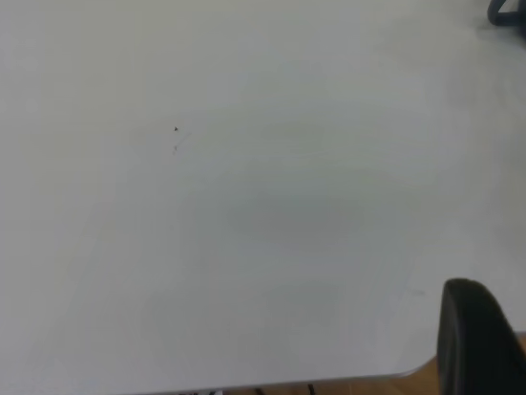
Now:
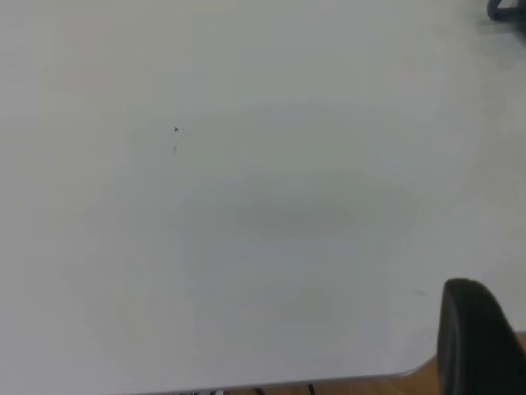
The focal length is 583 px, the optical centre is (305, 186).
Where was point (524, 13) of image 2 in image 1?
[524, 18]
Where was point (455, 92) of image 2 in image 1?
[456, 95]
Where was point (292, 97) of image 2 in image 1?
[294, 99]
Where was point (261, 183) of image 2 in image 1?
[263, 184]
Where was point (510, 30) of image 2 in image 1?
[511, 34]
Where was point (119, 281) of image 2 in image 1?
[122, 281]
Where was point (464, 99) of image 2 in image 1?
[465, 102]
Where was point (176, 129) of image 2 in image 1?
[175, 129]
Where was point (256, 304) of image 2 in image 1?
[257, 305]
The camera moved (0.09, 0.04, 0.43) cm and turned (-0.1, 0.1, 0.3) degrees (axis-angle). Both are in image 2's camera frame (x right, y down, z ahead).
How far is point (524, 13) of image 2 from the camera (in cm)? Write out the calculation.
Same point in image 1: (524, 18)
Lens distortion: small
Without the rotation = (524, 18) rotated by (0.1, -0.1, -0.3) degrees = (522, 16)
Parallax in y = 16 - 13 = 3 px, too small to triangulate
Depth ≈ 56.0 cm
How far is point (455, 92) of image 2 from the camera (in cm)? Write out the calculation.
Same point in image 1: (456, 95)
Lens distortion: small
Without the rotation = (456, 95) rotated by (0.1, -0.1, -0.3) degrees = (454, 93)
Parallax in x = 454 - 455 = -1 px, too small to triangulate
Depth ≈ 55.4 cm
